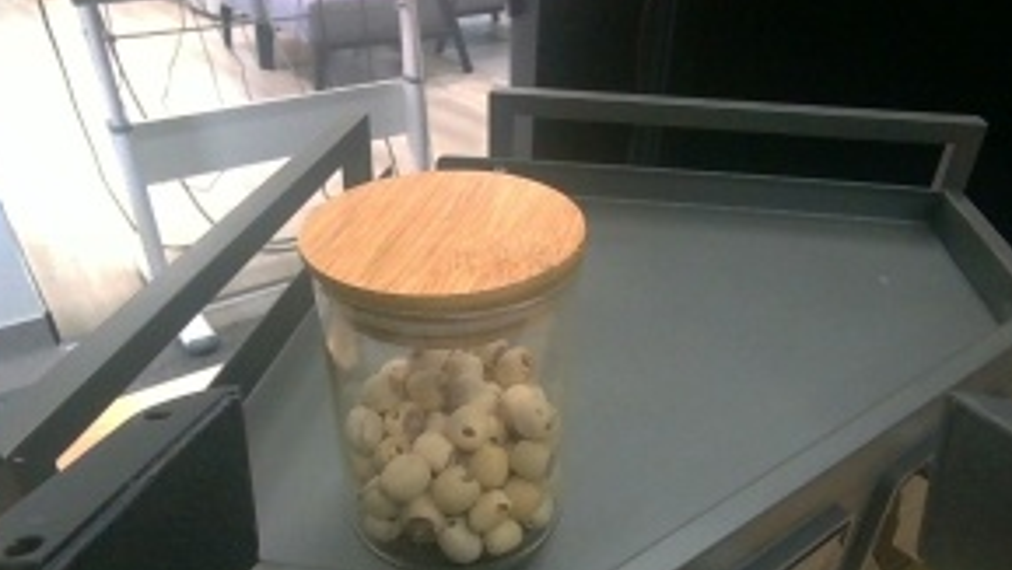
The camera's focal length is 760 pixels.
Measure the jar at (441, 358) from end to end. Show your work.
Real size ≈ 10.0 cm
Edges: (441, 173), (441, 568)
Apparent size = 568 - 173 = 395 px
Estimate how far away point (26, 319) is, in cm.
169.6
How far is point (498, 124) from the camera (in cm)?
39.1
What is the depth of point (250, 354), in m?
0.26
